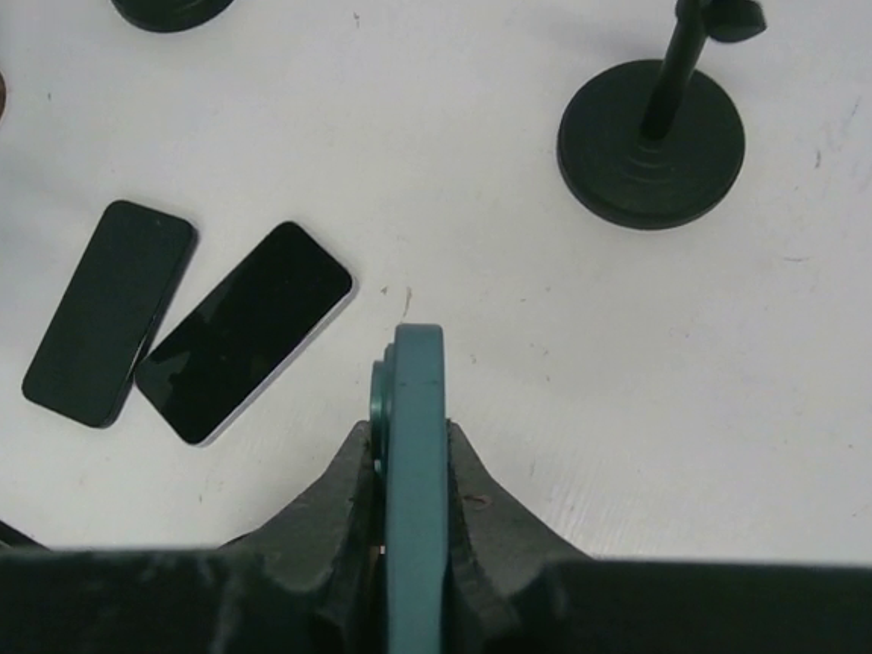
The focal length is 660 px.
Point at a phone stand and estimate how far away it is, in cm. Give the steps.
Pixel: (649, 131)
Edge pixels: (632, 62), (739, 167)
Size in the image = sqrt((739 - 632)**2 + (167 - 62)**2) = 150 px
Actual size ~ 9.5 cm
Distance from the camera = focal length * actual size / size in the image = 660 * 9.5 / 150 = 41.8 cm
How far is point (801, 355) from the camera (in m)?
0.370
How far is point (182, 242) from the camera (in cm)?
43.1
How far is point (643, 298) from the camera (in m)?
0.390
